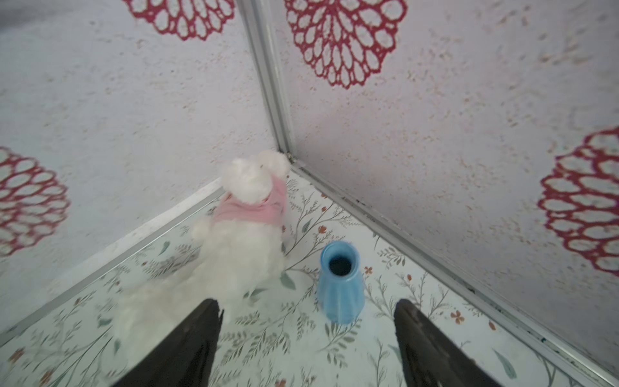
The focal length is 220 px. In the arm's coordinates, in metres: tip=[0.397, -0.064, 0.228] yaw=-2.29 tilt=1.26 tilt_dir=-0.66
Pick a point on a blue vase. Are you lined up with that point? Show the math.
Blue vase: at (340, 281)
Going straight down, the gripper lands at: (340, 382)
Error right in the image: about 0.014 m
Error up in the image: about 0.056 m
Image right, in the arm's axes = (cos(yaw), sin(yaw)) = (cos(-2.29), sin(-2.29)) = (-0.659, -0.752)
Image up, in the arm's axes = (-sin(yaw), cos(yaw)) = (0.752, -0.659)
Move = error right * image right + error up * image up = 0.014 * (-0.659, -0.752) + 0.056 * (0.752, -0.659) = (0.033, -0.047) m
Goal = tip + move = (0.397, -0.064) + (0.033, -0.047) = (0.430, -0.111) m
Length of the move = sqrt(0.033^2 + (-0.047)^2) = 0.057 m
Lined up (within 0.02 m)? 0.057 >= 0.02, so no
